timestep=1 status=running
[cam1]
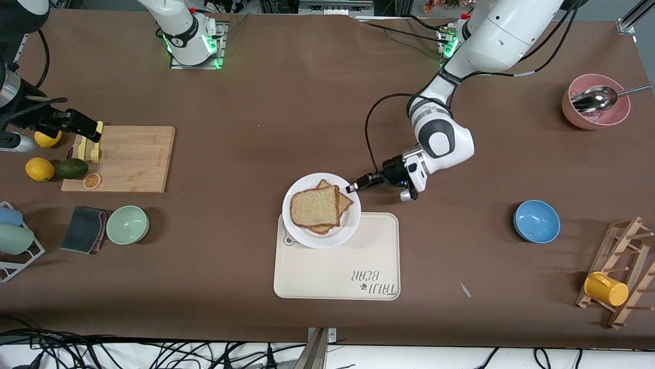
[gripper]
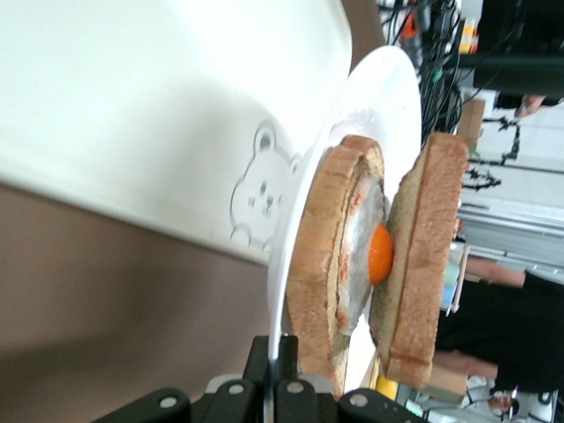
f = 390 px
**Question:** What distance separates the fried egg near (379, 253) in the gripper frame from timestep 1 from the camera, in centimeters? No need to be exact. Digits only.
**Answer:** 19

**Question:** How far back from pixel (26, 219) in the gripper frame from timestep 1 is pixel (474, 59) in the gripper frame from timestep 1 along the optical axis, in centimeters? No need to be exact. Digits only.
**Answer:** 72

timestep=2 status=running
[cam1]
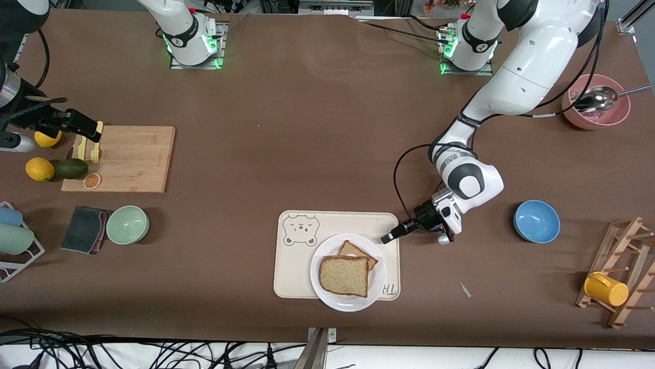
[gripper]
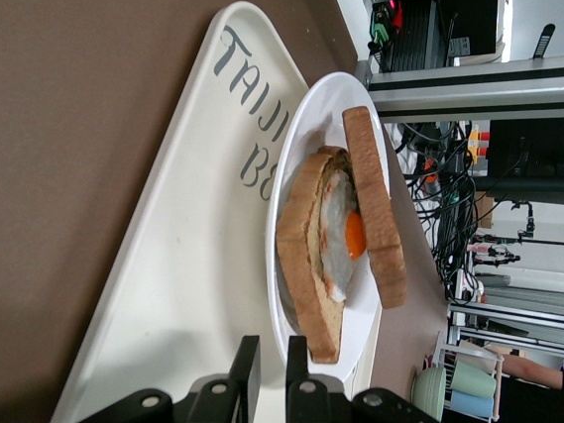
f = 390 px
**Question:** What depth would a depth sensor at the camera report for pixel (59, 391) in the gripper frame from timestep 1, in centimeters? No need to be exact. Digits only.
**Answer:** 19

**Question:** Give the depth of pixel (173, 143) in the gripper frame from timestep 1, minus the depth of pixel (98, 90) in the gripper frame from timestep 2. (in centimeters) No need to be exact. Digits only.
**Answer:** 8

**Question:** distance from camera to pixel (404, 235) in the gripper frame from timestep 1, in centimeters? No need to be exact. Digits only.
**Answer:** 18

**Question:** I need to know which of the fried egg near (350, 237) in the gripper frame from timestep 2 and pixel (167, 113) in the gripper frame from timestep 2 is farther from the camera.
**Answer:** fried egg near (350, 237) in the gripper frame from timestep 2

